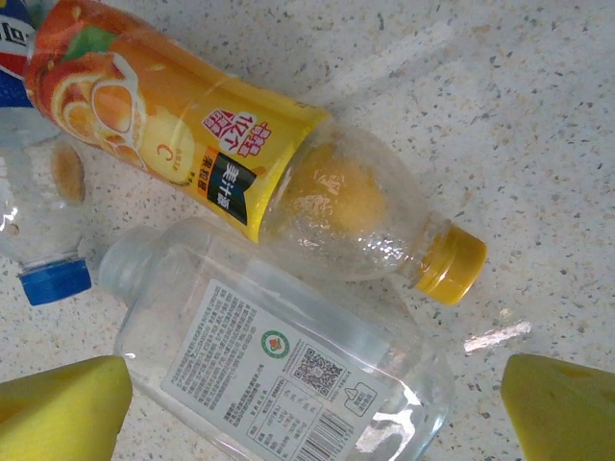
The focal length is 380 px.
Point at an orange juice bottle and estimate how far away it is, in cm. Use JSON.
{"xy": [310, 186], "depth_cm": 13.4}
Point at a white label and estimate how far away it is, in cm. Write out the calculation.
Location: (274, 389)
Endpoints: (186, 336), (355, 440)
Size in pixels = sqrt((355 - 186)^2 + (440 - 336)^2) = 198 px
Physical size ≈ 8.3 cm
Depth = focal length * physical size / size in pixels = 380 * 8.3 / 198 = 15.9 cm
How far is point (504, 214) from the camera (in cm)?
17.4
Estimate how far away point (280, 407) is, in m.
0.16
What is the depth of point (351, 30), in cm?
18.0
